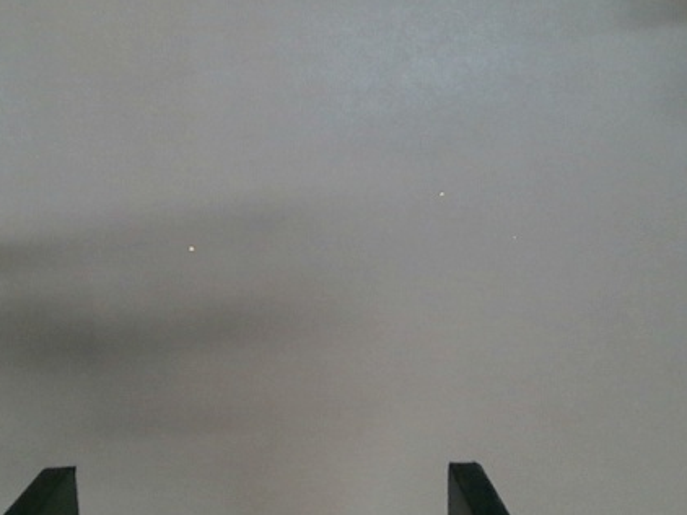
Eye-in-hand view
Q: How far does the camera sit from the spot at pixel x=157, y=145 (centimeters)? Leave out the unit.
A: 58.5
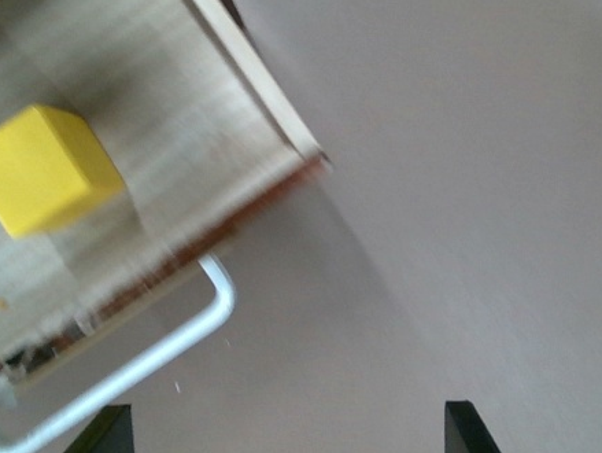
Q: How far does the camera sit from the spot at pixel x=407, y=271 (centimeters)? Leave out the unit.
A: 41.9
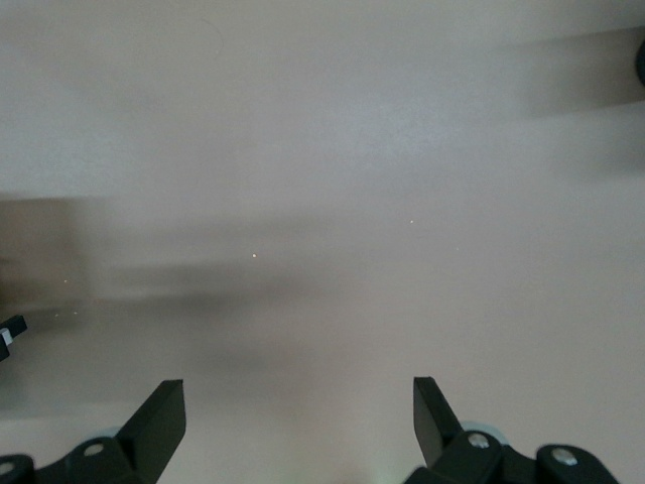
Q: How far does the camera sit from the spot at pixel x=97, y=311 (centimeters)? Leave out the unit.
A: 63.3
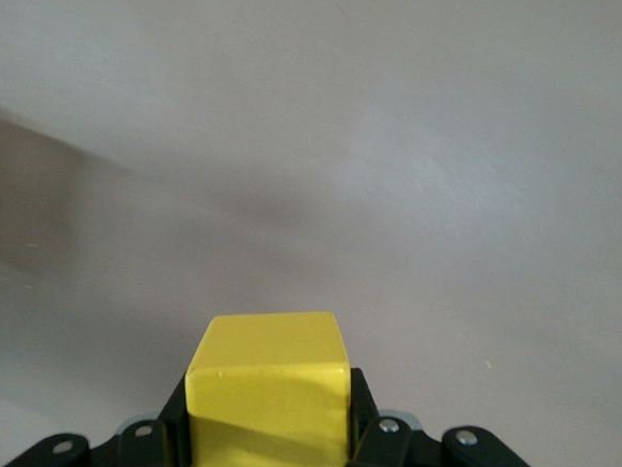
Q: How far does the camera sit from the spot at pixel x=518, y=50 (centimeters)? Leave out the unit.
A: 41.2
